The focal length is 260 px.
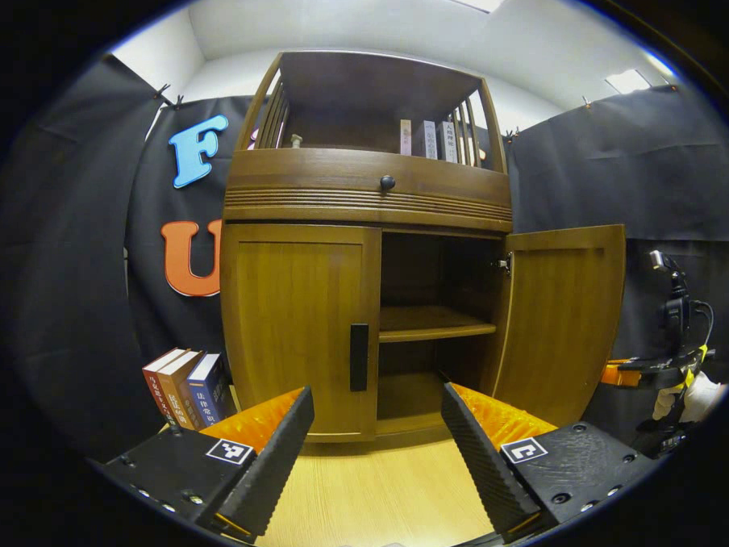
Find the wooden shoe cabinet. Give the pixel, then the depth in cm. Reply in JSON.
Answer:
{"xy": [367, 193], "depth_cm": 41.7}

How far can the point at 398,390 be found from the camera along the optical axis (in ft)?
2.282

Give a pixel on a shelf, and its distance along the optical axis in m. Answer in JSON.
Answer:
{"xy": [431, 322], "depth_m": 0.539}

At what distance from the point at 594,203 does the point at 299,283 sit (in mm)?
1379

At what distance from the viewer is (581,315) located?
0.273 meters

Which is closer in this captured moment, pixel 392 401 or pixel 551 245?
pixel 551 245

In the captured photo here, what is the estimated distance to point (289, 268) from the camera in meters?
0.401

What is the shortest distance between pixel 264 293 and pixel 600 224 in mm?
1422

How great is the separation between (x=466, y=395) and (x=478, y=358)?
1.658 ft

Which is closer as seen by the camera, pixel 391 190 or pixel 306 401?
pixel 306 401

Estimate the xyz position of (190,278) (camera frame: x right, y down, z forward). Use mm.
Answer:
(-621, 20, 769)

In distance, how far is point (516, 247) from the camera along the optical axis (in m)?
0.427

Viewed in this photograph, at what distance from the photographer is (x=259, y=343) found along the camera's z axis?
1.317ft

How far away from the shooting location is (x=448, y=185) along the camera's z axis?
0.444 metres

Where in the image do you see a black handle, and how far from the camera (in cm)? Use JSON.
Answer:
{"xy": [359, 357], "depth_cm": 42.3}

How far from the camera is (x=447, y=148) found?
2.191 ft

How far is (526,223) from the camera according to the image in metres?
1.016

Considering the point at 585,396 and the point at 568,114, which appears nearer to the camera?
the point at 585,396

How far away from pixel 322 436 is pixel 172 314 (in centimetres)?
72.7

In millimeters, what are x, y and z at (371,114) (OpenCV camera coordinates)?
(12, -635, 752)
